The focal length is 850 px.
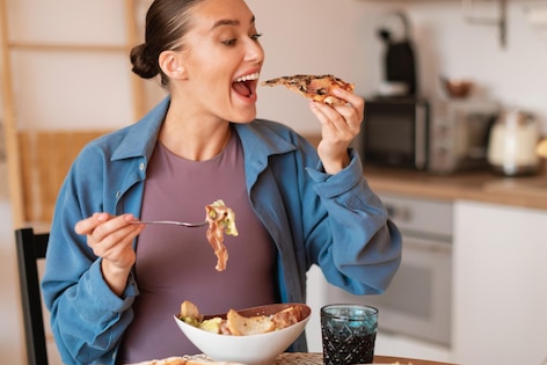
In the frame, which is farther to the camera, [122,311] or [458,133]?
[458,133]

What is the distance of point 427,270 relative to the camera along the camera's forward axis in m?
3.27

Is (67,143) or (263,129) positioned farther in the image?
(67,143)

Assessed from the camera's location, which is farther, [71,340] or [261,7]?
[261,7]

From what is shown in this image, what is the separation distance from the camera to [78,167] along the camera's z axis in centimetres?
171

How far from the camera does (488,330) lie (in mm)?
3043

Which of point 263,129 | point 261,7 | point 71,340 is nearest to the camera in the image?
point 71,340

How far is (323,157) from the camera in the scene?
1.57 m

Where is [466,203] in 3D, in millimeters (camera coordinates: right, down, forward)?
(705, 76, 3091)

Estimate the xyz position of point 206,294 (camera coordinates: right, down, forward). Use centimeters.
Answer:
(-13, 22, 167)

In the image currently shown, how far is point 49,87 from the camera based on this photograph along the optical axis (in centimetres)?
314

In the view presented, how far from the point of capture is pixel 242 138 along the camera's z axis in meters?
1.85

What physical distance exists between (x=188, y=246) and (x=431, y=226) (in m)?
1.70

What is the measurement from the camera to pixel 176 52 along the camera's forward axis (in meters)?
1.78

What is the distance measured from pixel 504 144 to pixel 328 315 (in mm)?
2279

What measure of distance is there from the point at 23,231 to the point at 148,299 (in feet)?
0.91

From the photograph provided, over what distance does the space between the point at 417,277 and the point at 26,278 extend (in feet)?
6.53

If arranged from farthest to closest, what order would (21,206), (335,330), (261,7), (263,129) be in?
(261,7) → (21,206) → (263,129) → (335,330)

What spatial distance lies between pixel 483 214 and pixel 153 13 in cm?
165

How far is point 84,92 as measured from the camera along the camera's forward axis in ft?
10.6

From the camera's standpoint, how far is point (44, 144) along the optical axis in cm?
304

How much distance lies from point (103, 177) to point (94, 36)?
5.45 feet

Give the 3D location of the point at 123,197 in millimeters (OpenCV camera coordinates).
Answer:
(-303, 31, 1714)
